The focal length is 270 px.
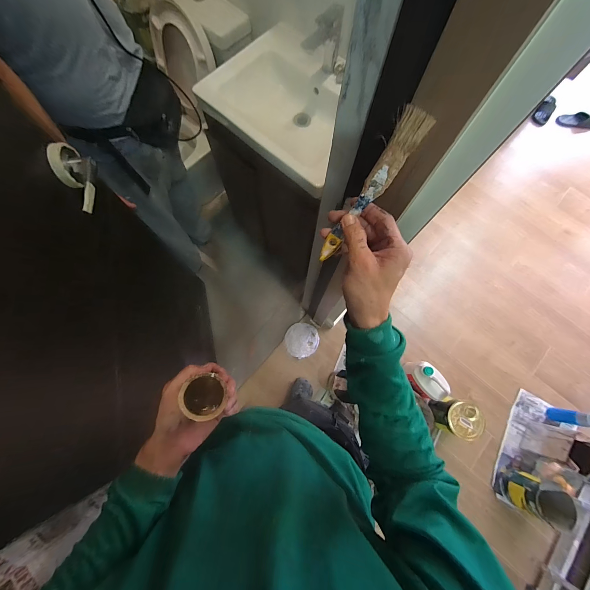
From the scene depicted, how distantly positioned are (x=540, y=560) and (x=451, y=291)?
1318mm

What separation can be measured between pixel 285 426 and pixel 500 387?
1.495m

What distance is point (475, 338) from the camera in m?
1.591

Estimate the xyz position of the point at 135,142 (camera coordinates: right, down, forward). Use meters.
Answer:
(-0.468, -0.449, 0.797)

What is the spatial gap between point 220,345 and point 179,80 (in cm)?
134.3

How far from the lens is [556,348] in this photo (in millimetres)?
1572

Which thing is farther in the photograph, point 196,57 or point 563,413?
point 563,413

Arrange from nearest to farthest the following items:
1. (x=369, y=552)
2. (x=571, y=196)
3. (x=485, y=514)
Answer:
(x=369, y=552), (x=485, y=514), (x=571, y=196)

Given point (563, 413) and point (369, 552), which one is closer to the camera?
point (369, 552)

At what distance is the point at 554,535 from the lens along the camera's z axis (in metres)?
1.235

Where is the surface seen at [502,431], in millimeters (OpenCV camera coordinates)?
(1094, 720, 1429)

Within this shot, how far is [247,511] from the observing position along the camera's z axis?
0.304m

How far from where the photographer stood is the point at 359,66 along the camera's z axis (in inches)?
12.32

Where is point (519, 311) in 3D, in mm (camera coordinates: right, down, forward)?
(1365, 103, 1647)

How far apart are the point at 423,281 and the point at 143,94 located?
1510 millimetres

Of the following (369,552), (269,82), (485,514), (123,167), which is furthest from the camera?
(485,514)

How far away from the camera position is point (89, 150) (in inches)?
30.73

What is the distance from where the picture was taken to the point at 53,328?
512 millimetres

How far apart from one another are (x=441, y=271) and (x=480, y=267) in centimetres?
36.9

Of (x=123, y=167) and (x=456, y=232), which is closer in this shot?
(x=123, y=167)

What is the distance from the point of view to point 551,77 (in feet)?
0.748

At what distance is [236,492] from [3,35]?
36.33 inches

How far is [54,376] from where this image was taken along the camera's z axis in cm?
50.5
